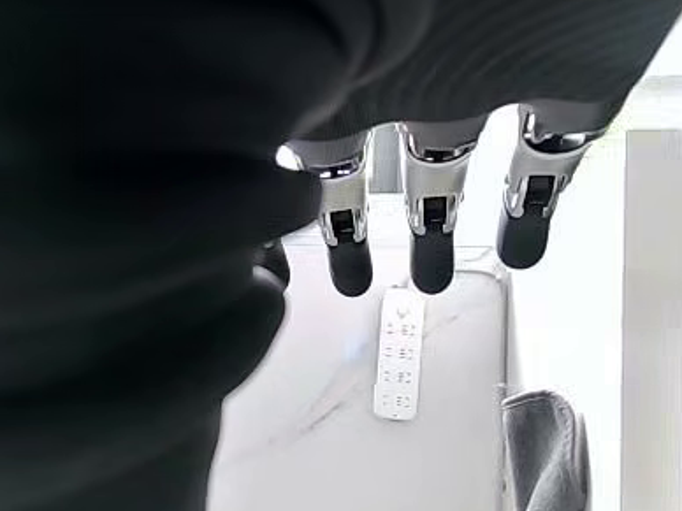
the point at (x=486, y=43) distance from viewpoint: 7.9 cm.
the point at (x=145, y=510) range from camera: 6.9 cm.
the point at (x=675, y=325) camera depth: 32.1 cm.
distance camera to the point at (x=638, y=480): 32.9 cm.
